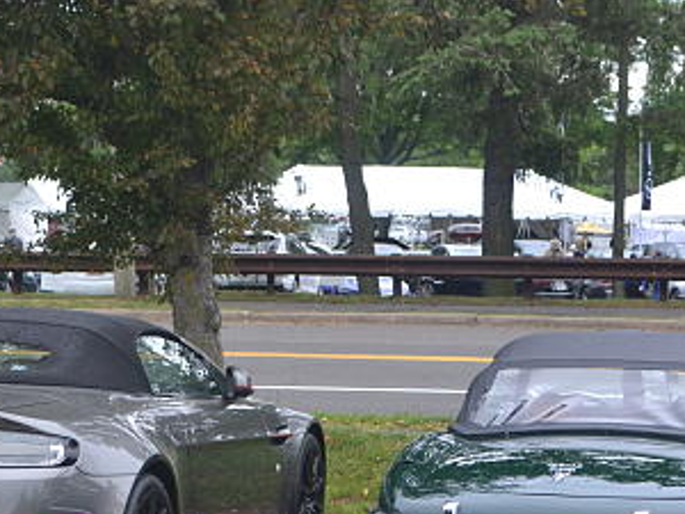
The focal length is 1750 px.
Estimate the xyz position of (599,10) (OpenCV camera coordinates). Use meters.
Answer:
(4.27, -4.09, 29.46)

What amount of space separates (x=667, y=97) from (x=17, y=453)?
28.7m

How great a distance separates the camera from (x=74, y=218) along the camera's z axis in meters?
11.7

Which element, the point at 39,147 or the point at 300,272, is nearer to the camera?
the point at 39,147

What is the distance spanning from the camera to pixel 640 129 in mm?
34824

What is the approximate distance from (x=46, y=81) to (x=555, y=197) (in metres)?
35.6

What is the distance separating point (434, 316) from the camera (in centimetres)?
2591

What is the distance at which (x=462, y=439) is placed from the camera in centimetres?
730

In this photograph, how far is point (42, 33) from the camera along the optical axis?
35.1ft

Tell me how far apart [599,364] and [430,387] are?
32.7 ft

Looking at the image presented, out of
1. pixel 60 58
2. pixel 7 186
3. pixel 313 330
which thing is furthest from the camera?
pixel 7 186

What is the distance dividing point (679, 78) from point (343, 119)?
247 inches

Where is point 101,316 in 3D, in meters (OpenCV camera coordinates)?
(-1.10, 0.27, 8.00)

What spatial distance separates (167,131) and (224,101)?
0.49 m

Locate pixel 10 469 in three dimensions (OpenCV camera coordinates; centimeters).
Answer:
(-122, 78, 639)

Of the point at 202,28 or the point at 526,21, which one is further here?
the point at 526,21

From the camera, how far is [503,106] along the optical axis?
103ft

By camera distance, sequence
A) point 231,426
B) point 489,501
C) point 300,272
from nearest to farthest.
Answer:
point 489,501, point 231,426, point 300,272

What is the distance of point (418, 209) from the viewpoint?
44114 mm

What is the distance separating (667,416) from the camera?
7.25 m

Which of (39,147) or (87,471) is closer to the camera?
(87,471)

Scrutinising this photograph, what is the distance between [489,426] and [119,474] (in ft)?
5.41

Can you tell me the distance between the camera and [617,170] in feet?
125
